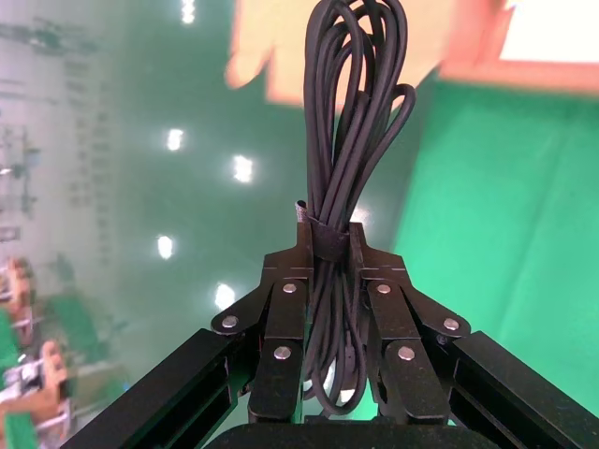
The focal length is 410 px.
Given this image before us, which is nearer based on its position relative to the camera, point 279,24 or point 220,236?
point 279,24

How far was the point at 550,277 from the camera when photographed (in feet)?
0.942

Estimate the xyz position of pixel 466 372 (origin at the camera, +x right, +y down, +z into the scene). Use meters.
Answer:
(0.040, 0.036, 0.097)

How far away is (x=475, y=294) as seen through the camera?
32.8 centimetres

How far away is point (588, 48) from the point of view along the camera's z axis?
0.821 ft

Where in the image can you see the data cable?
(350,112)

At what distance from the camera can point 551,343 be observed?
0.960ft

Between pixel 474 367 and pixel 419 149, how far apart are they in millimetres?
274

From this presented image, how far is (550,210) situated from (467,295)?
0.094m

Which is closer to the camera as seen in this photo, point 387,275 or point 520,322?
point 387,275

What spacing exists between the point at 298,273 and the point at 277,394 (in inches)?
2.06

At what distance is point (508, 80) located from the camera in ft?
0.927

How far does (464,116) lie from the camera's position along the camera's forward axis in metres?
0.313

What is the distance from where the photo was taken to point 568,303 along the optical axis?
0.281 metres

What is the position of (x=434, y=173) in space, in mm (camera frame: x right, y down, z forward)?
(113, -42, 337)

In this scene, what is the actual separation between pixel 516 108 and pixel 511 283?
131mm

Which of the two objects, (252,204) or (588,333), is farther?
(252,204)

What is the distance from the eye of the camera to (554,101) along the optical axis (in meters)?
0.270
